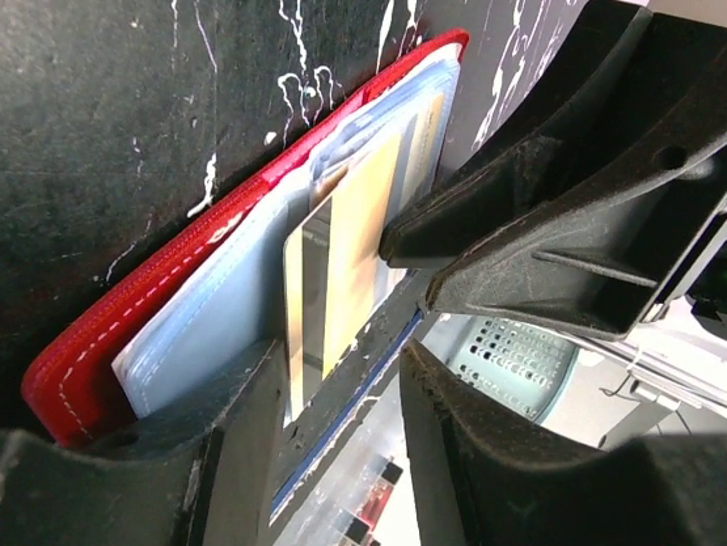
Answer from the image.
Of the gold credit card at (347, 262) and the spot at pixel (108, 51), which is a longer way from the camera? The gold credit card at (347, 262) is the farther one.
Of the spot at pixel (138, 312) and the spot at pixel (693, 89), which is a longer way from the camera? The spot at pixel (693, 89) is the farther one.
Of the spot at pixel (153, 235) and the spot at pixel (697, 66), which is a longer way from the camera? The spot at pixel (697, 66) is the farther one.
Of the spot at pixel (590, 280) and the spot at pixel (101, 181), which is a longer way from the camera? The spot at pixel (590, 280) is the farther one.
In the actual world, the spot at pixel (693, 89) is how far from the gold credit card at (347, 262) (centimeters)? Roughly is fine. Somewhere around 12 cm.
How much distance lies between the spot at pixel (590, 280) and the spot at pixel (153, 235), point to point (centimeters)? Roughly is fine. They're about 15 cm apart.
